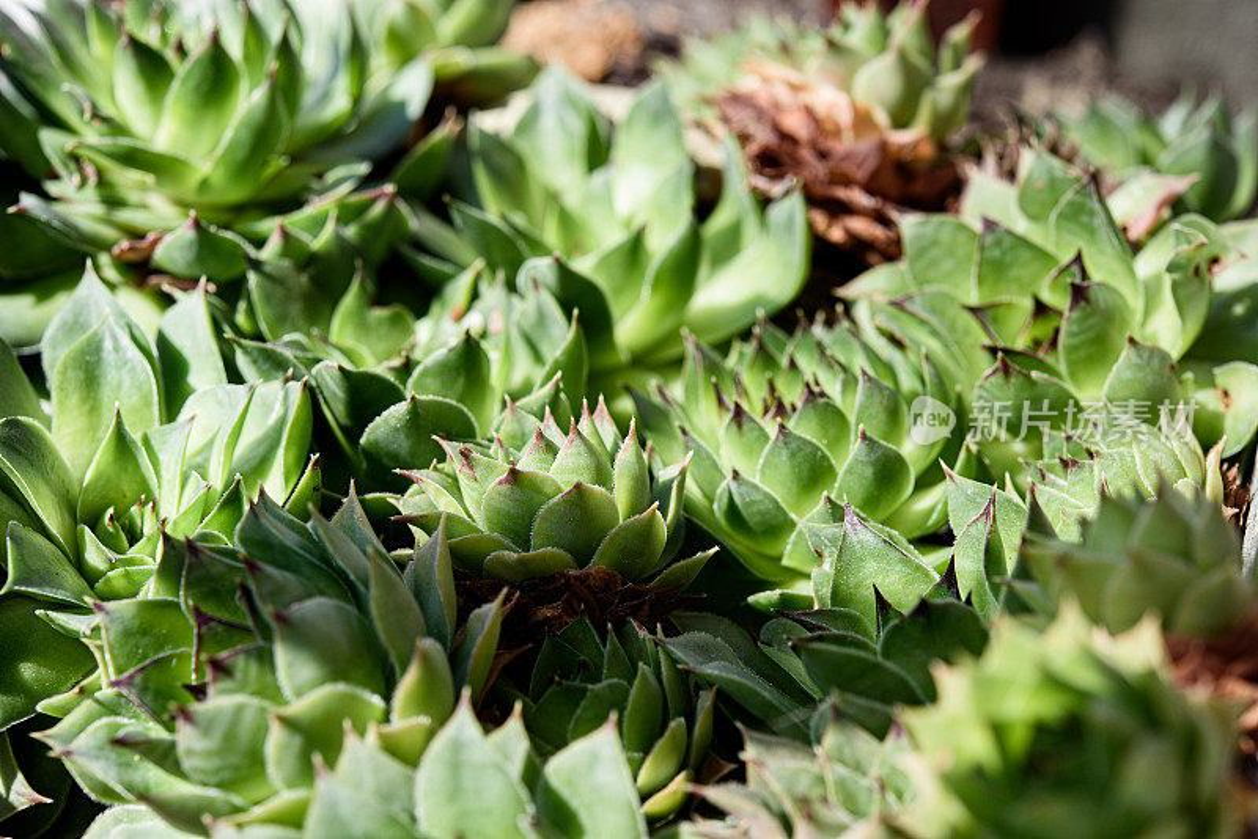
**Question:** Please, the length of the succulent plant at column 420, row 376, in inches? Use a full sentence.
**Answer:** The maximum extent of the succulent plant at column 420, row 376 is roughly 2.5 in.

**Question:** What would you say the width of the green succulent rosette at column 621, row 227 is, in inches? Use a full sentence.
**Answer:** The physical width of the green succulent rosette at column 621, row 227 comes out to 2.9 in.

**Question:** Estimate, in the real 3D scene, the distance from the green succulent rosette at column 621, row 227 to the succulent plant at column 420, row 376. Answer in inches. Use a full sentence.
**Answer:** A straight line from the green succulent rosette at column 621, row 227 to the succulent plant at column 420, row 376 would be 2.9 in long.

